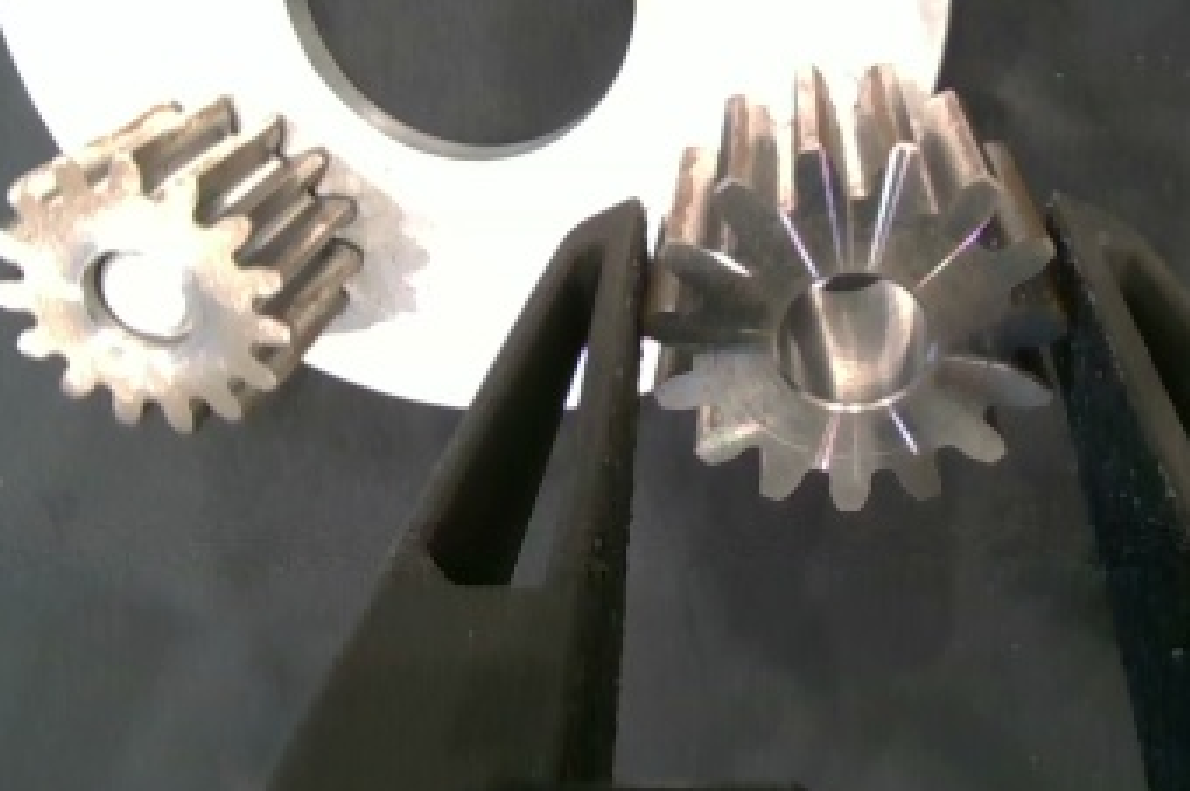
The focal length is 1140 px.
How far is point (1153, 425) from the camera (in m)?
0.09
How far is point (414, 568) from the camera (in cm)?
7.7
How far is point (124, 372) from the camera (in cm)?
15.6
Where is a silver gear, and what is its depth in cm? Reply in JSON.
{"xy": [180, 253], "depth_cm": 14.7}
